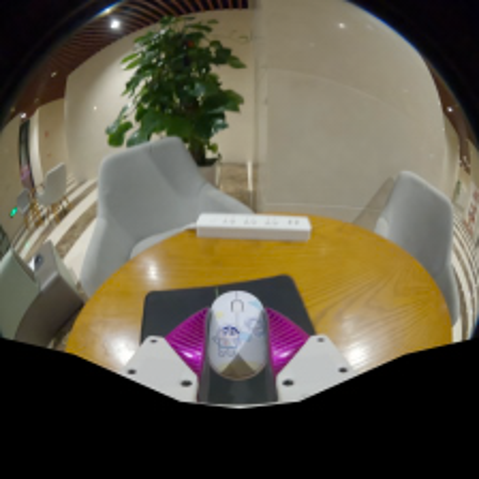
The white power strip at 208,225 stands three centimetres high.
